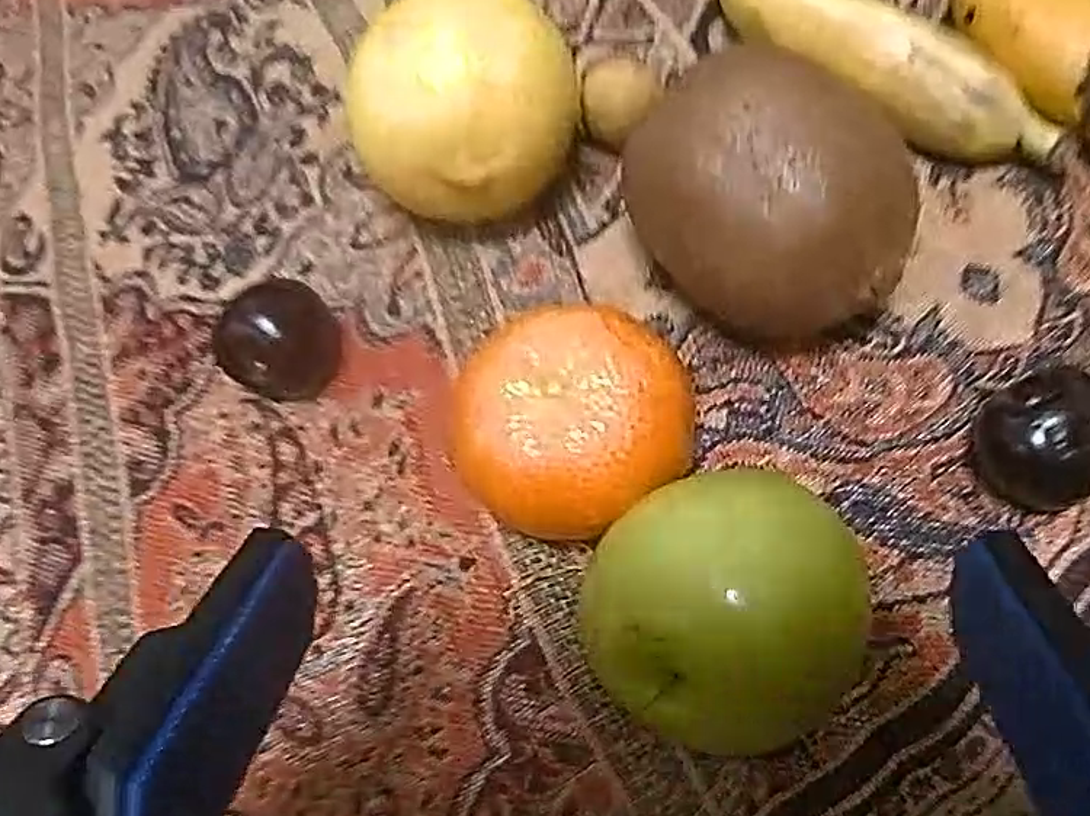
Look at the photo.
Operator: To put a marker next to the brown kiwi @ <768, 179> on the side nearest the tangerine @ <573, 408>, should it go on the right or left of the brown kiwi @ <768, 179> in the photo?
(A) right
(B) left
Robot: (B)
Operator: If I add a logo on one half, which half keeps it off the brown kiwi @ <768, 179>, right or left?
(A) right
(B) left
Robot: (B)
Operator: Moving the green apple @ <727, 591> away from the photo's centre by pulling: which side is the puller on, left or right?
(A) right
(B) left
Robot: (A)
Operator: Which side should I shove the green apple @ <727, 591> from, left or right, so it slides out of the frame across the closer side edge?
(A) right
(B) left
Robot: (B)
